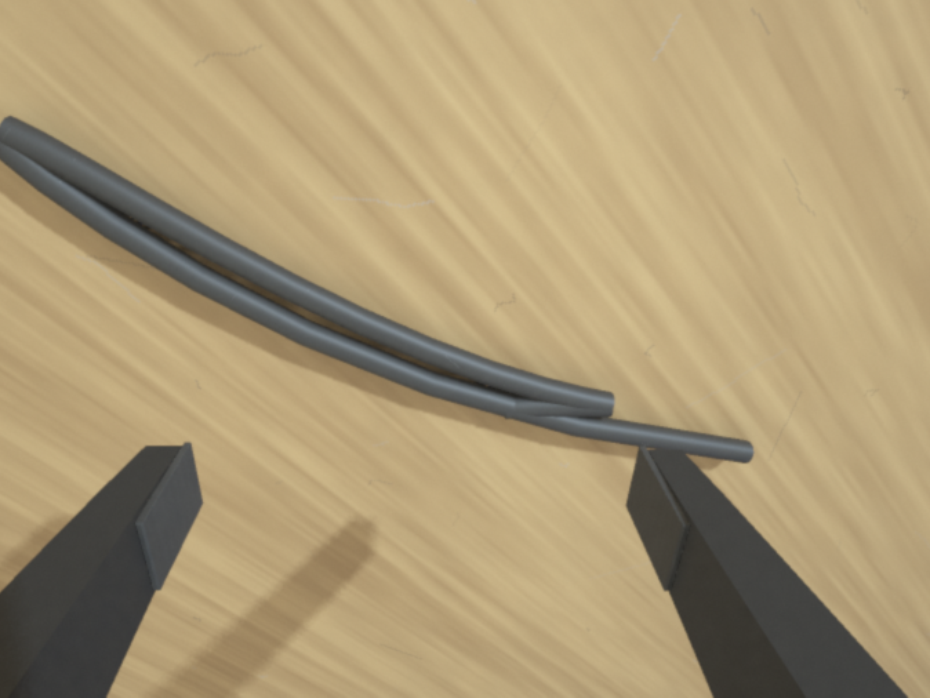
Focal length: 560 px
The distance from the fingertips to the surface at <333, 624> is fourteen centimetres.
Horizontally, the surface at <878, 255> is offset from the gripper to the right.
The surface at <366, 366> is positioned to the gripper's left.
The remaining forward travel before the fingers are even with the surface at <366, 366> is five centimetres.
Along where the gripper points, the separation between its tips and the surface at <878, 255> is five centimetres.
